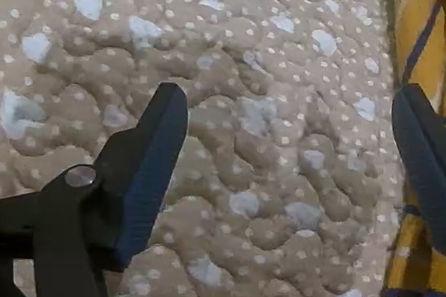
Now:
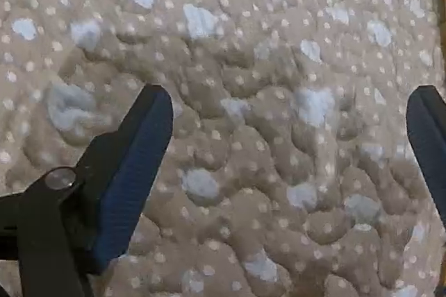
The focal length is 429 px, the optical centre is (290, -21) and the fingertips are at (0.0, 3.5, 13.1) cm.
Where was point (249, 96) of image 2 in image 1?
[191, 107]
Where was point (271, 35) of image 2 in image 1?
[215, 45]
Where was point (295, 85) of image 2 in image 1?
[238, 95]
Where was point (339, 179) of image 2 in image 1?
[281, 187]
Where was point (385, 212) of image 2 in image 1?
[327, 219]
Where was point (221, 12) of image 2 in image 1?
[166, 24]
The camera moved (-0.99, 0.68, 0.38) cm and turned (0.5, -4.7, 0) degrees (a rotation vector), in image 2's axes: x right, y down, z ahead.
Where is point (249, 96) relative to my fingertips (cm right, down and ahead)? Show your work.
Match in image 1: (191, 107)
Lens distortion: too large to triangulate
Estimated depth ≈ 16.1 cm
Right of the camera = (x - centre x) * depth / focal length = (249 - 290) * 16.1 / 429 = -1.5 cm
Down from the camera = (y - centre y) * depth / focal length = (96 - (-21)) * 16.1 / 429 = 4.4 cm
Offset = (right, down, depth) - fingertips = (-1.5, 4.4, 16.1) - (0.0, 3.5, 13.1) = (-1.5, 0.9, 3.0) cm
Between the fingers? no
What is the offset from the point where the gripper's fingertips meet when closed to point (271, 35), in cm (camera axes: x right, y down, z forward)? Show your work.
Match in image 1: (215, 45)
Lens distortion: too large to triangulate
Estimated depth ≈ 18.7 cm
Right of the camera = (x - centre x) * depth / focal length = (271 - 290) * 18.7 / 429 = -0.8 cm
Down from the camera = (y - centre y) * depth / focal length = (35 - (-21)) * 18.7 / 429 = 2.4 cm
Offset = (right, down, depth) - fingertips = (-0.8, 2.4, 18.7) - (0.0, 3.5, 13.1) = (-0.8, -1.1, 5.6) cm
Between the fingers? no
